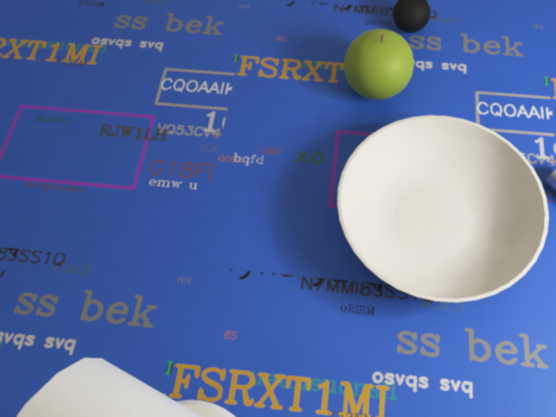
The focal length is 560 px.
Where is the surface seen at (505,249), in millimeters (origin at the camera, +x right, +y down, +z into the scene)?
(209, 38, 505)

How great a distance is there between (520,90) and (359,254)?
0.29 metres

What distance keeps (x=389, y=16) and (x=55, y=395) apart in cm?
55.4

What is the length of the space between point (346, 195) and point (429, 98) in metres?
0.17

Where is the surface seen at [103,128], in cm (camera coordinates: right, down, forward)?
(-18.7, -8.6, 61.6)

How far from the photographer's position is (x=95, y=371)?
0.990ft

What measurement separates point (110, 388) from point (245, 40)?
1.542 feet

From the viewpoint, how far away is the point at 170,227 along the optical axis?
0.56m

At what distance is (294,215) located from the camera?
0.55 meters

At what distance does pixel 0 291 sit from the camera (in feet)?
1.77

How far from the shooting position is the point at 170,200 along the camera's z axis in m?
0.57

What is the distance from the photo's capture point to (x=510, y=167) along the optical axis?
52.5 centimetres

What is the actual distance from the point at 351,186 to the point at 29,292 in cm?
31.7

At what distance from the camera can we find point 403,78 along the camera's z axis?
0.57m

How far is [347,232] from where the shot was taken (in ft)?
1.61

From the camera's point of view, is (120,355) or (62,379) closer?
(62,379)

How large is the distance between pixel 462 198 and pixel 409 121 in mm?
93

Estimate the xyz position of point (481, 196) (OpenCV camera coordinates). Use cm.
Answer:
(20.0, -1.2, 54.1)

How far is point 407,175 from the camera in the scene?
21.95 inches
